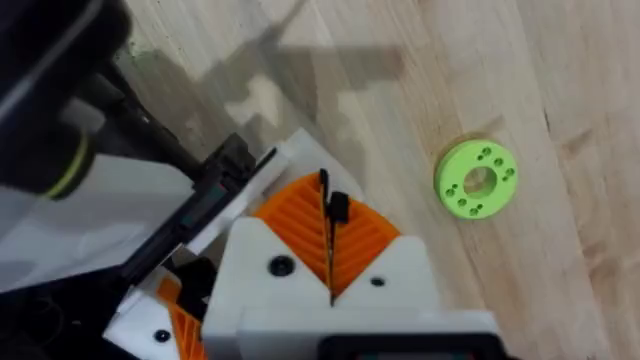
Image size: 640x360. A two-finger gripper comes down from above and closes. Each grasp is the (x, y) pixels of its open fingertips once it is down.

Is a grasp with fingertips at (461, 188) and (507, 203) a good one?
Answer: No

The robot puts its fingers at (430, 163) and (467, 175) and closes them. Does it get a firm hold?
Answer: Yes

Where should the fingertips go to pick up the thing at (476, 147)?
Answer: [[421, 154], [478, 180]]

